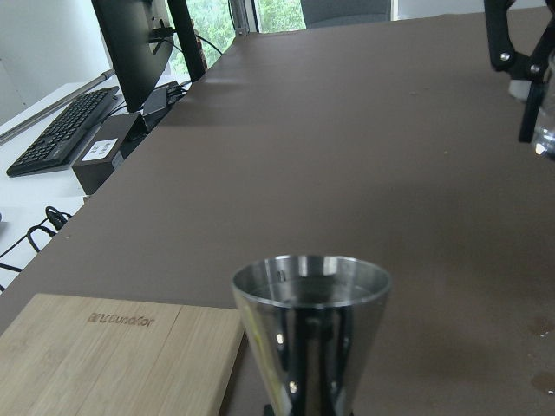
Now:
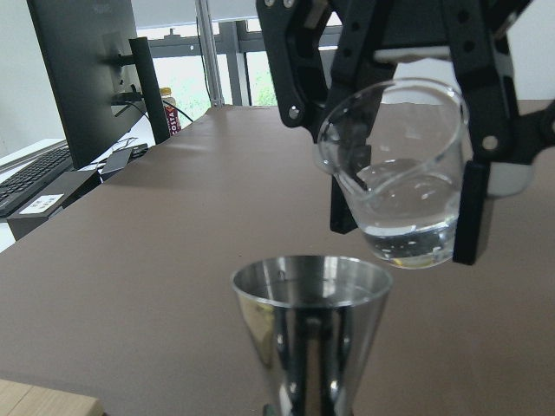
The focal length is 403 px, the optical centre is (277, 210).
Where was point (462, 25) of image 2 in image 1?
out of view
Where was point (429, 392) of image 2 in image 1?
[522, 286]
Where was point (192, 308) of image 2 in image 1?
[290, 234]
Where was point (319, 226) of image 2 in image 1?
[385, 152]
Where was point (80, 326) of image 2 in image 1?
[194, 255]
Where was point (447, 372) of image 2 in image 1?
[535, 269]
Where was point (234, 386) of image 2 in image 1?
hidden
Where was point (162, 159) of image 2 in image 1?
[207, 96]
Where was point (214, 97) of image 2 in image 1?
[239, 25]
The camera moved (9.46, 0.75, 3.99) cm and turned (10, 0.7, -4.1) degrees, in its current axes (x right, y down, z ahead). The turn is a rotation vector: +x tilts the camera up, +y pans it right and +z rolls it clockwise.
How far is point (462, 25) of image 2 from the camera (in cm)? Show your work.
Same point in image 1: out of view, so can't triangulate
Depth ~ 12.3 cm
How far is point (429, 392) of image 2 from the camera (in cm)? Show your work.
Same point in image 1: (522, 286)
Lens distortion: small
Corrected for the turn = (522, 286) rotated by (-10, -0.7, 4.1) degrees = (519, 380)
Disparity in x = 519 - 429 = 90 px
Pixels from centre = 519 - 277 = 242 px
Depth = (focal length * move right - pixels from centre * move ahead) / disparity = (403 * 9.46 - 242 * 3.99) / 90 = (3812.38 - 965.58) / 90 = 2846.8 / 90 = 31.6 cm
